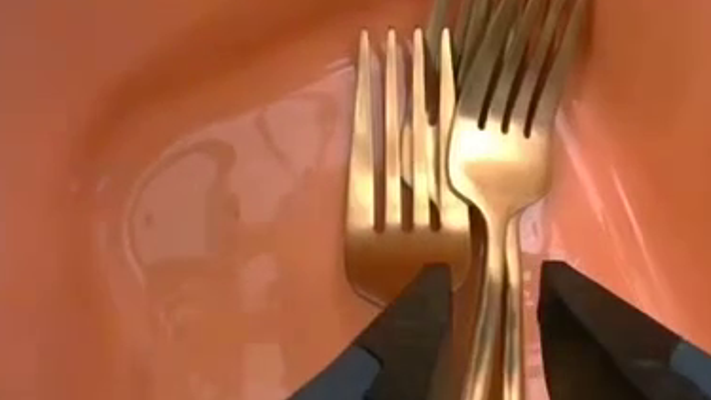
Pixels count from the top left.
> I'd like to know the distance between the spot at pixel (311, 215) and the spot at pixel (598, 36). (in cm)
Approx. 7.5 cm.
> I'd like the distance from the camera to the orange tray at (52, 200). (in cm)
Approx. 12.3 cm.
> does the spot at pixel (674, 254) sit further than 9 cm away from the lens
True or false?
True.
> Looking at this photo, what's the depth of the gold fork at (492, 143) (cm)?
Approx. 12.9 cm.
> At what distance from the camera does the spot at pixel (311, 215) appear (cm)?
Approx. 14.0 cm.
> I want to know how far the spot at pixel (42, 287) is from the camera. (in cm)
Approx. 11.9 cm.
